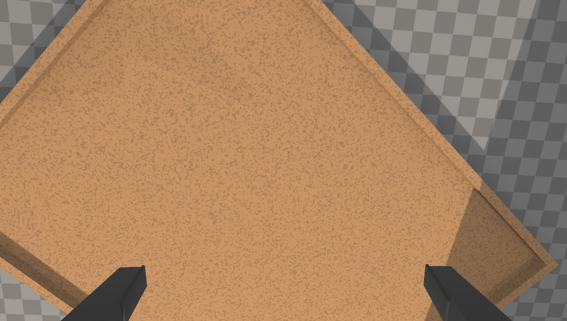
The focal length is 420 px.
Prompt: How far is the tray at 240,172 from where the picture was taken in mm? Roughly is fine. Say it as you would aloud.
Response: two hundred twenty-one millimetres

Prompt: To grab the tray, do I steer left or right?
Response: left

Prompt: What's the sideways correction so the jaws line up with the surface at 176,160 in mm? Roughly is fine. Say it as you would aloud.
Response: left by fifty-six millimetres

